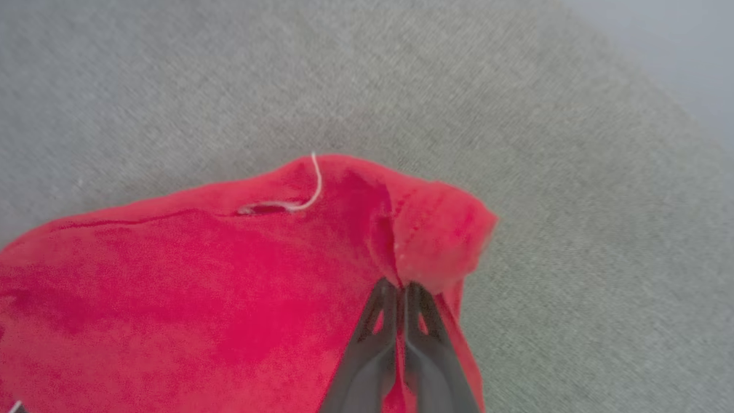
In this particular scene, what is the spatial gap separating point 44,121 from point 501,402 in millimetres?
251

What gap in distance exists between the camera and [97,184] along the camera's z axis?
0.171 meters

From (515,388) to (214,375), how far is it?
0.444 feet

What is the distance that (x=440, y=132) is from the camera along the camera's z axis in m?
0.169

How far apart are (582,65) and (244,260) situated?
190 mm

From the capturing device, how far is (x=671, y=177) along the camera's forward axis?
0.557 feet

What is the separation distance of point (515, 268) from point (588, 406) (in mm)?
75

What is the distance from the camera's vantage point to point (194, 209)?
163 mm

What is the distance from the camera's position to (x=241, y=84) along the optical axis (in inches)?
6.78

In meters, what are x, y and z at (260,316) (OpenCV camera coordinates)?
(-0.047, 0.049, 0.162)

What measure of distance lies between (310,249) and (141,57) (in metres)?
0.120

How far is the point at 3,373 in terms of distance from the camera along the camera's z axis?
6.08 inches

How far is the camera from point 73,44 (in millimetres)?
178

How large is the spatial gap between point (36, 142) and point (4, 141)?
0.017 metres

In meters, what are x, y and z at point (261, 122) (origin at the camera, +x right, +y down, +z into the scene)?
(-0.048, -0.038, 0.170)

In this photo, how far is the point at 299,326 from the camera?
6.32 inches

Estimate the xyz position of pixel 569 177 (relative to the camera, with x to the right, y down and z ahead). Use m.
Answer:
(0.099, -0.014, 0.168)

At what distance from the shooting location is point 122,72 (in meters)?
0.175
